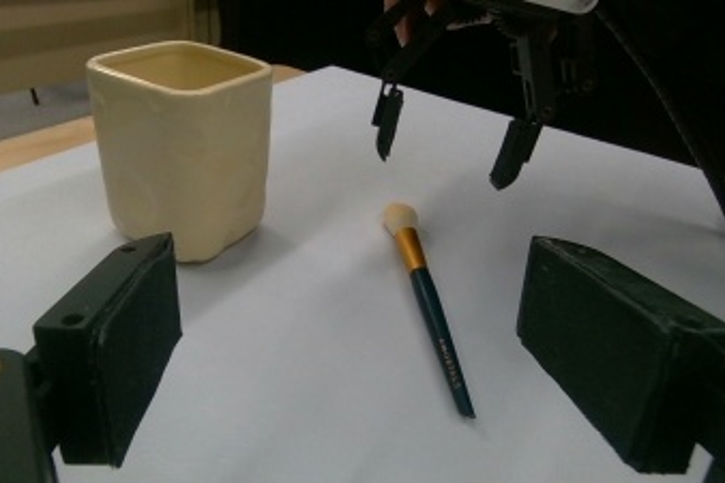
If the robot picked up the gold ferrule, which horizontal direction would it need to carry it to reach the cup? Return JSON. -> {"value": "left"}
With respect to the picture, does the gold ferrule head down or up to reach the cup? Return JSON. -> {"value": "up"}
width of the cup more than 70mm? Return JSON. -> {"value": true}
